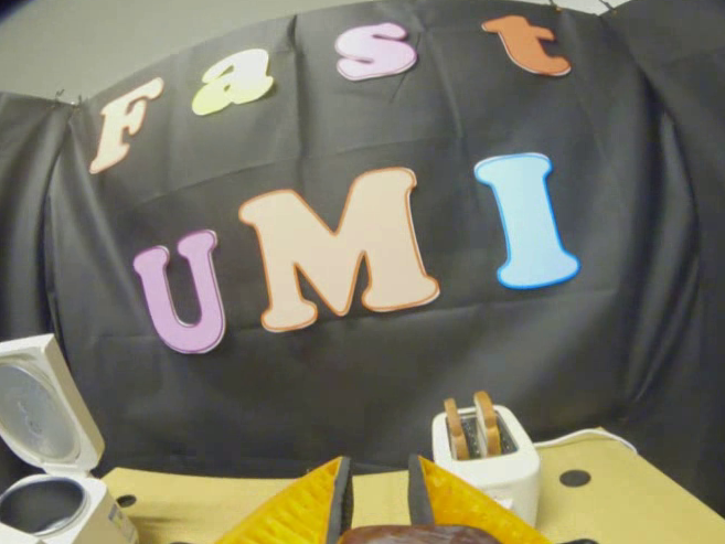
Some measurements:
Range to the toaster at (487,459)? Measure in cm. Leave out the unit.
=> 33.6
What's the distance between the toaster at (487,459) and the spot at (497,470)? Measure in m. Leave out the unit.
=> 0.025
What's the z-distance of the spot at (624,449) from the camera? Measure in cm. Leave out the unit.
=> 44.8
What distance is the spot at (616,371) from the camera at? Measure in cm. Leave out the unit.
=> 56.8
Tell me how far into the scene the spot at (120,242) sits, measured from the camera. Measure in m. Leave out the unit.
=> 0.779
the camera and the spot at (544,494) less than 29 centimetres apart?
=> No.
